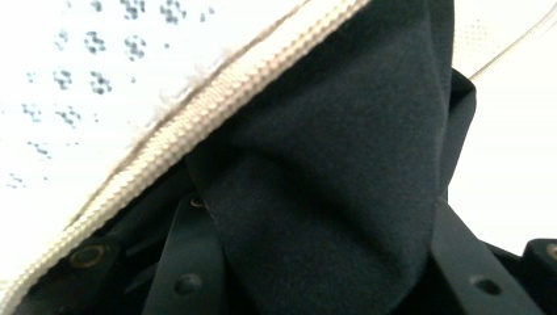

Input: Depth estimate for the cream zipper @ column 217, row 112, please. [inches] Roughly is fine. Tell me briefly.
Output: Depth: 2 in.
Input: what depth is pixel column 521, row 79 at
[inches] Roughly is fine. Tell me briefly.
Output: Estimated at 8 in.
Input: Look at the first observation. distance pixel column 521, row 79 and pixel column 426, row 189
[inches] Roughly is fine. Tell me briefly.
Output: Straight line: 9 in.
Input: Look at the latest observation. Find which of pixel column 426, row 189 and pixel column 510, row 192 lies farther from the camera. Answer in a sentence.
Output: The more distant is pixel column 510, row 192.
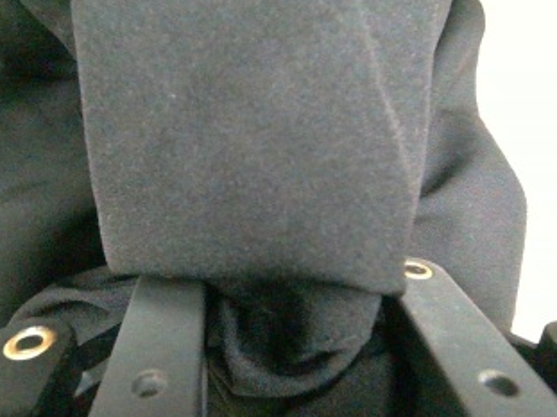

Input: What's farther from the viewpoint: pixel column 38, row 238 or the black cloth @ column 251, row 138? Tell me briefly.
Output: Pixel column 38, row 238, I'd say.
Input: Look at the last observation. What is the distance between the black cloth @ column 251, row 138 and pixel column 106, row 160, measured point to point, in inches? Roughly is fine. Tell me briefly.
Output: Approximately 1 in.
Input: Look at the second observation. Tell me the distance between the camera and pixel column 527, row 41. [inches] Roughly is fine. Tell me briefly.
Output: About 8 in.
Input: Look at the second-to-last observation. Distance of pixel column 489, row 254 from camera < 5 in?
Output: Yes
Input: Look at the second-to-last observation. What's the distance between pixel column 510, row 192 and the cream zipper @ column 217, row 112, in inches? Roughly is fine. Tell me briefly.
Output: Looks like 8 in.
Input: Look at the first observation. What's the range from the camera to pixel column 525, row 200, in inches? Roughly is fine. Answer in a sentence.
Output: I'd say 7 in.
